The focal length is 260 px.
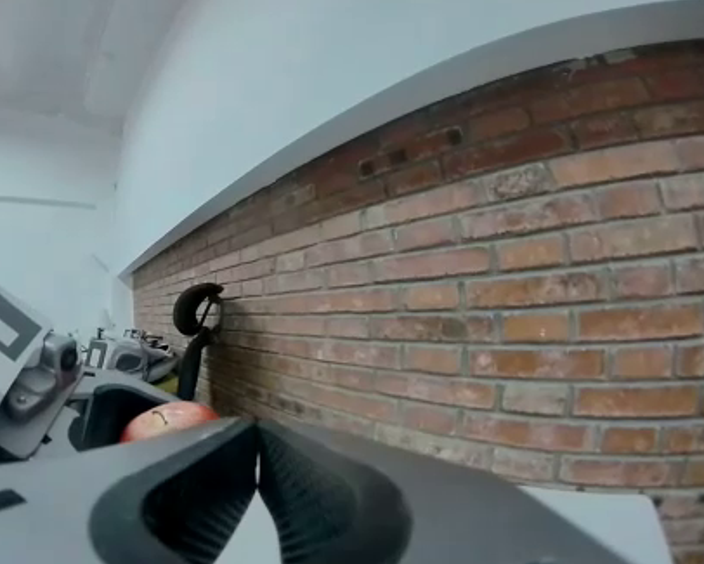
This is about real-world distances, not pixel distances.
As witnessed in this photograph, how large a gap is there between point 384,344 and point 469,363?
165 millimetres

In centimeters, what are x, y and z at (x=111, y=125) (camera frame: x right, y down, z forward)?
(-211.3, -155.1, 159.7)

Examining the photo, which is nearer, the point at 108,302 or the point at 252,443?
the point at 252,443

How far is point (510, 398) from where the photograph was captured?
409 mm

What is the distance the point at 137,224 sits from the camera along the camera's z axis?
114.1 cm

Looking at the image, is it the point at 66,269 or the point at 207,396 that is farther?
the point at 66,269

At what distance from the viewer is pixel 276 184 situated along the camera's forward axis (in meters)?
0.718

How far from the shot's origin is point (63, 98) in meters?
1.068

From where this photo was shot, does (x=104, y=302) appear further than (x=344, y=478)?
Yes

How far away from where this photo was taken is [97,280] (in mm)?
1461

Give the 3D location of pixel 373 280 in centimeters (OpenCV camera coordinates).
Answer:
(4.5, -0.4, 55.7)

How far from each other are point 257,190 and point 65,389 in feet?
2.256

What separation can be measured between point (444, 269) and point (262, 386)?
0.598 m

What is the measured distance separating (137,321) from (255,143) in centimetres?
184.1

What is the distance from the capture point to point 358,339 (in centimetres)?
57.1

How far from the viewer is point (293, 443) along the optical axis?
0.082 metres

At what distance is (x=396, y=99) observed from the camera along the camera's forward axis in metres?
0.422
